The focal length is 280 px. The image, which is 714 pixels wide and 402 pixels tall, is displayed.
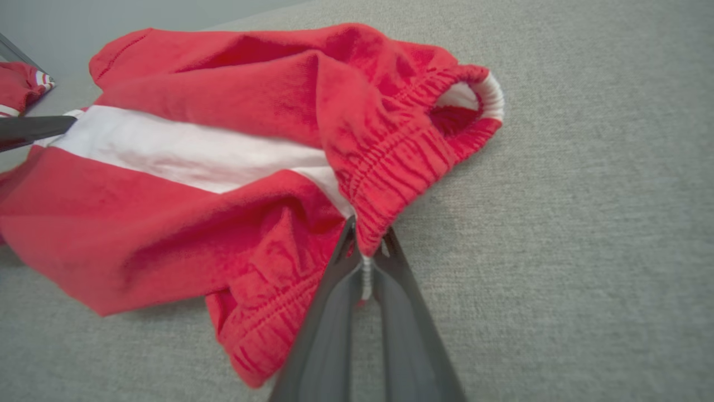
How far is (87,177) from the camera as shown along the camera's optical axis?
0.145 meters

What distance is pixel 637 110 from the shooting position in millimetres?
121

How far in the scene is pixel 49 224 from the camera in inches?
5.26

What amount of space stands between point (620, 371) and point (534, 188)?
0.066 metres

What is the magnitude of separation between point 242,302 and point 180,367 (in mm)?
50

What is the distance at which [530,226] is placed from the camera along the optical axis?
0.105m

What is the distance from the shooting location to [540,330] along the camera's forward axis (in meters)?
0.089

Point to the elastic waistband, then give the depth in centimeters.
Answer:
(390,162), 8.0 centimeters

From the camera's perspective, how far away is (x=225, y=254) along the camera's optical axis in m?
0.108

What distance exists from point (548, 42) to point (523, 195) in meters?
0.112

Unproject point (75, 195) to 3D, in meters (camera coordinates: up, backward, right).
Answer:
(0.003, -0.143, -0.153)

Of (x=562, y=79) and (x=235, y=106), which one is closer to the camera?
(x=235, y=106)

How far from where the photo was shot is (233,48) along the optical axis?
13.9 cm

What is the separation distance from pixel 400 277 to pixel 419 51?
0.111 metres

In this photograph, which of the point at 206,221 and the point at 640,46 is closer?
the point at 206,221

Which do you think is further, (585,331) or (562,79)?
(562,79)

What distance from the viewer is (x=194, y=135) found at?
0.416 feet

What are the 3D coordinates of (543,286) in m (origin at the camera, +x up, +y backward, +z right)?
(-0.030, -0.095, 0.066)
